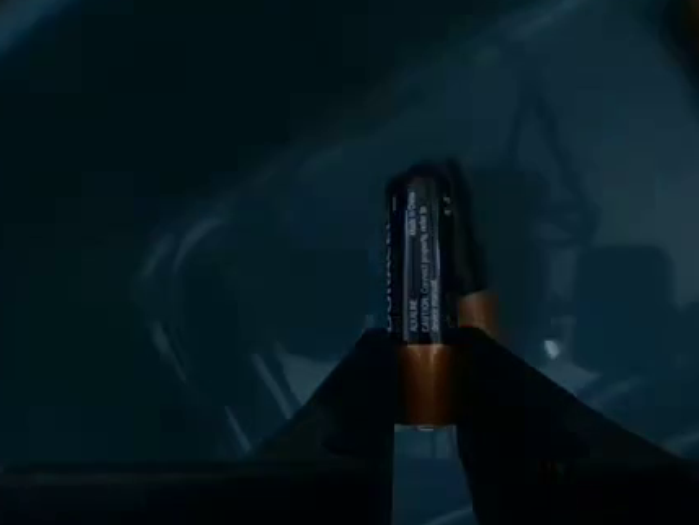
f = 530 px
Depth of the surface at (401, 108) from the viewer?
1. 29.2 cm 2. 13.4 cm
2

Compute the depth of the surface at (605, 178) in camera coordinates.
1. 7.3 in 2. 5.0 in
2

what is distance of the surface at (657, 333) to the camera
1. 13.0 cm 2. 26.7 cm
1

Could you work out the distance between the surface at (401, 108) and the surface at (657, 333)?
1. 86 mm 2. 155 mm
1

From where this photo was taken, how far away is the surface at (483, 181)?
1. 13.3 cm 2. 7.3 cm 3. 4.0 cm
1

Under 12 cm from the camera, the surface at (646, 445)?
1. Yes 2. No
1

